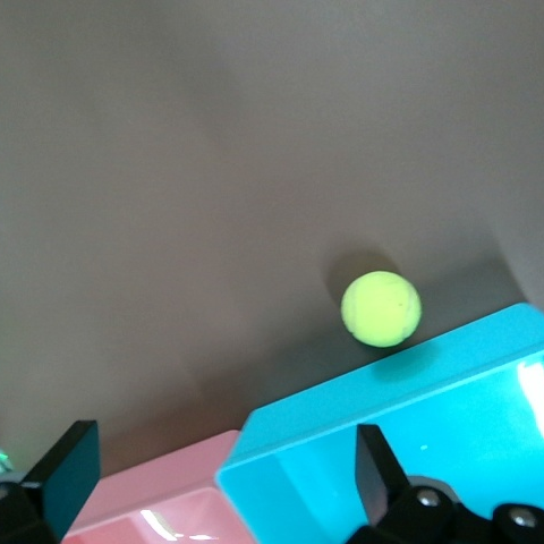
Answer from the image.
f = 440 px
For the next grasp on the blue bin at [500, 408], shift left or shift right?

right

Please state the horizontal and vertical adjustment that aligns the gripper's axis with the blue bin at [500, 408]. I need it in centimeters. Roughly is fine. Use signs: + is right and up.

(25, -10)

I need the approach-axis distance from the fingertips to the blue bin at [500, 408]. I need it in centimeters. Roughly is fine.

26

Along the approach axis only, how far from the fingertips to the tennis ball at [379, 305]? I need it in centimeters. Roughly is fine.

22

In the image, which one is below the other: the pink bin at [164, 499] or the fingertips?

The pink bin at [164, 499].

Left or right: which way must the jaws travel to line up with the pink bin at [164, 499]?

left

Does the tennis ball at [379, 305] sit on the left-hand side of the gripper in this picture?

No.

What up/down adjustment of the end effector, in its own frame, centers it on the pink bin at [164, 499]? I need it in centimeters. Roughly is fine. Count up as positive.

-19

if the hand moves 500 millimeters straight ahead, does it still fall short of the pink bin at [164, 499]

No.

